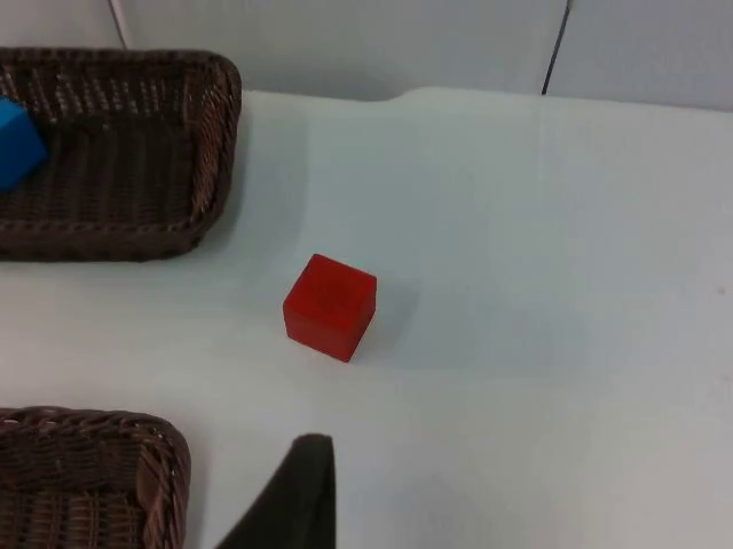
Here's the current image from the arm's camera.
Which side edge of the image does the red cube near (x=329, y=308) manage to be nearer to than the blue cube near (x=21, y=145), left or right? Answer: right
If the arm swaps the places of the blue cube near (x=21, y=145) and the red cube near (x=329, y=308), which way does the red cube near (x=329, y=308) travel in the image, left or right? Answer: left
